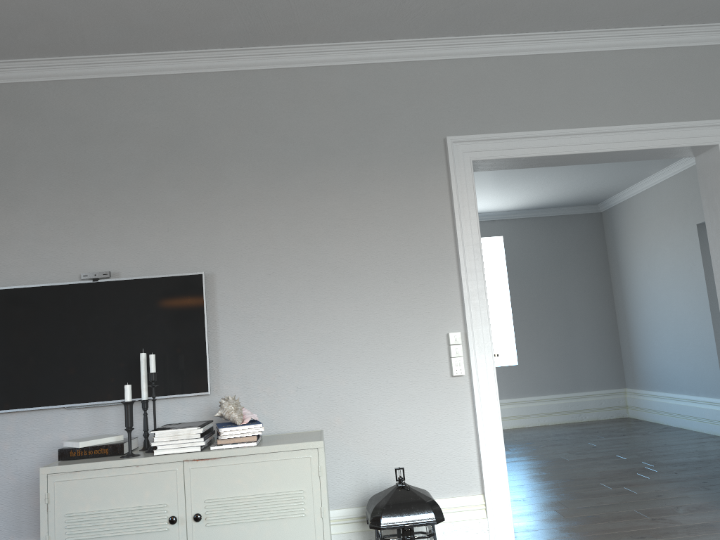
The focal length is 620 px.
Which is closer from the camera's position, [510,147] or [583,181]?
[510,147]

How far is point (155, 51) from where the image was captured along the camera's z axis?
3241 millimetres

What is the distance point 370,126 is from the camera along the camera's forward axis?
132 inches

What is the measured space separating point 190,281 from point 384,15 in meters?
1.64

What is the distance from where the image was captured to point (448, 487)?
310 centimetres

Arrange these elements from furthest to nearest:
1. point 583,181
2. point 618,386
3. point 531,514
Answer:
1. point 618,386
2. point 583,181
3. point 531,514

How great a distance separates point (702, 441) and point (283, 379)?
465 centimetres

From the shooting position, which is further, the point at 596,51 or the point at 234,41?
the point at 596,51

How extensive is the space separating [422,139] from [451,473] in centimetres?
174

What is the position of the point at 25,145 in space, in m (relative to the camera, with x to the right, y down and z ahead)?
(-1.73, -0.62, 3.22)

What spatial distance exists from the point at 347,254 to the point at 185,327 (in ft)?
2.94

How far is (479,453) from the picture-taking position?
3113 millimetres

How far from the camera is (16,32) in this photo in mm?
2952

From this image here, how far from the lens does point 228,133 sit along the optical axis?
3293mm

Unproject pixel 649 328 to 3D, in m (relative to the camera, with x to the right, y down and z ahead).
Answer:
(3.37, 0.72, 7.27)

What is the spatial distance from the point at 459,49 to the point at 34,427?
2919 mm

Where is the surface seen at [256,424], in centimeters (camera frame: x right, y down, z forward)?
(-44, 67, 266)

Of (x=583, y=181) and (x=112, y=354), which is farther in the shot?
(x=583, y=181)

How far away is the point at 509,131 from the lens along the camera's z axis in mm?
3384

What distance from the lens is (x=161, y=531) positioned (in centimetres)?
251

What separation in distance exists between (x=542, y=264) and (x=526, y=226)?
536mm

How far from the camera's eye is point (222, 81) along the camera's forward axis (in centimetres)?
333

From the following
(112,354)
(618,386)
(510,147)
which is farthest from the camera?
(618,386)
